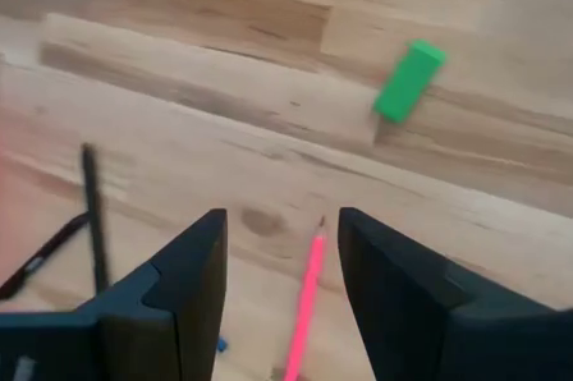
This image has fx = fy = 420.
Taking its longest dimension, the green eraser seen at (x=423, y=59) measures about 4.9 centimeters.
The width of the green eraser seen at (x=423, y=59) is 2.0 centimeters.
